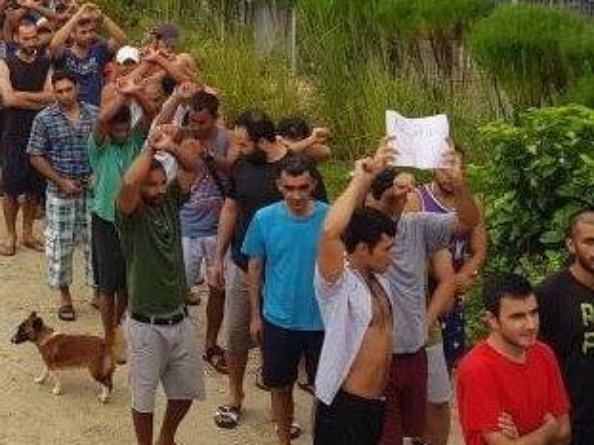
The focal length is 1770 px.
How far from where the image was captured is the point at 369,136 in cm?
1323

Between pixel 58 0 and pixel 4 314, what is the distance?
4.27 metres

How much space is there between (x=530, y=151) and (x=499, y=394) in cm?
273

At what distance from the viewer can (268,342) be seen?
7993 mm

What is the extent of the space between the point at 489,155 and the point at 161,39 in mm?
2953

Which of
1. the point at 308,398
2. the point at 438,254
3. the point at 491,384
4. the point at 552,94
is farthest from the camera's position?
the point at 552,94

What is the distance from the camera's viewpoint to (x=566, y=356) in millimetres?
6436

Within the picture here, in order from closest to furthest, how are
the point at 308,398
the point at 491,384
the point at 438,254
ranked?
the point at 491,384, the point at 438,254, the point at 308,398

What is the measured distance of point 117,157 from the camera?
28.9 ft

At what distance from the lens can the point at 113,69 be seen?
996 centimetres

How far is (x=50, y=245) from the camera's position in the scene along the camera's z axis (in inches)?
416

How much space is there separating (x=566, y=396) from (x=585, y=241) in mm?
583

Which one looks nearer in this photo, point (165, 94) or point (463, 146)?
point (165, 94)

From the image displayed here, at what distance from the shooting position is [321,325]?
792 cm

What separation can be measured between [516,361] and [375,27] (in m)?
8.43

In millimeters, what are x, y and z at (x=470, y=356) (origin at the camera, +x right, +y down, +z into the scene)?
(568, 443, 6005)

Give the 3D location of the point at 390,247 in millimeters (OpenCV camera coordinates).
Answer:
(351, 94, 6858)

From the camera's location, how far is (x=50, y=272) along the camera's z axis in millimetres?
10685

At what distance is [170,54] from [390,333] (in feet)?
12.2

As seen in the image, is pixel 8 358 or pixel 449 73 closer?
pixel 8 358

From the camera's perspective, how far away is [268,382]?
8.12 m

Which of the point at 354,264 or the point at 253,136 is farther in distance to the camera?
the point at 253,136

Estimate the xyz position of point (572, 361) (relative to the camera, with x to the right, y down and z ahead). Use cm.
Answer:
(96, 49, 643)
